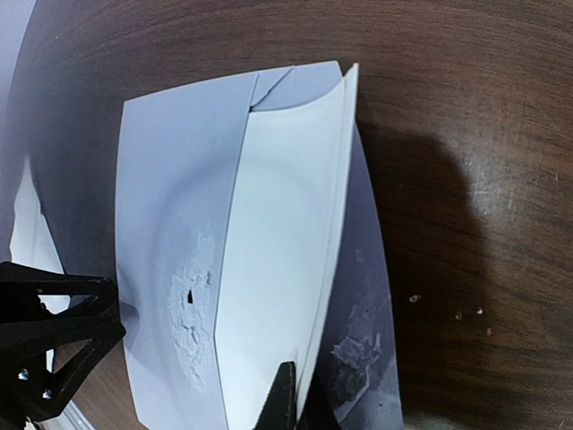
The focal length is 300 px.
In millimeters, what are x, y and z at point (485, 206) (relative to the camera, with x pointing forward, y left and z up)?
(78, -58, 2)

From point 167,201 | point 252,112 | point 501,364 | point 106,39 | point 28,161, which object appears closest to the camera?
point 501,364

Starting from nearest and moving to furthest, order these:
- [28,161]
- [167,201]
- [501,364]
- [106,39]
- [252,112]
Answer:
[501,364] < [252,112] < [167,201] < [106,39] < [28,161]

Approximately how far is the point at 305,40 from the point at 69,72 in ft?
0.764

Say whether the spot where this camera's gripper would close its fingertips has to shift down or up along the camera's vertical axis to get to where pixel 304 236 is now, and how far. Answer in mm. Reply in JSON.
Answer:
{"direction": "up", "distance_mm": 47}

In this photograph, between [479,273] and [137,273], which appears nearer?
[479,273]

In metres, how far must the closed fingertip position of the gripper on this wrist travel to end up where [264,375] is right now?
0.025

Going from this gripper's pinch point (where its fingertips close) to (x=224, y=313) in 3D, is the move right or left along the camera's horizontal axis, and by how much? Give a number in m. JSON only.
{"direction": "left", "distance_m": 0.029}

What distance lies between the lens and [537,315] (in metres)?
0.070

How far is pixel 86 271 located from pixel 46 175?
0.120m

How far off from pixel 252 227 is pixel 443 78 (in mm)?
84

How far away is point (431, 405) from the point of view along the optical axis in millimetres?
85

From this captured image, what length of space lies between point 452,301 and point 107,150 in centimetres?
19.3

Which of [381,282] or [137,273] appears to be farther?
[137,273]

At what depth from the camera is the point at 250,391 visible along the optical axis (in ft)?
0.381

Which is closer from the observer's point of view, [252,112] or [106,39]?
[252,112]

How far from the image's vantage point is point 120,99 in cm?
15.5

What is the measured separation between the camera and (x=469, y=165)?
79 mm

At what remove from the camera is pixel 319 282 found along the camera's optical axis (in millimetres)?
96

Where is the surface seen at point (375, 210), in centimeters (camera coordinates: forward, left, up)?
(9.3, -2.7, 0.1)

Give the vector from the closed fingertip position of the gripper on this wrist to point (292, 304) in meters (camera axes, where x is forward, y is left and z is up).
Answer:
(0.011, 0.001, 0.023)

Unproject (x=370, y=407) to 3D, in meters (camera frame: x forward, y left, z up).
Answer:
(0.093, -0.029, -0.071)

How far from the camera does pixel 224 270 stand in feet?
0.392

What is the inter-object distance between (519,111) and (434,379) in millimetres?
91

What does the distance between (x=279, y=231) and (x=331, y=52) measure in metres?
0.066

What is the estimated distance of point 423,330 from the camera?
87mm

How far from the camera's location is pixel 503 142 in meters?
0.074
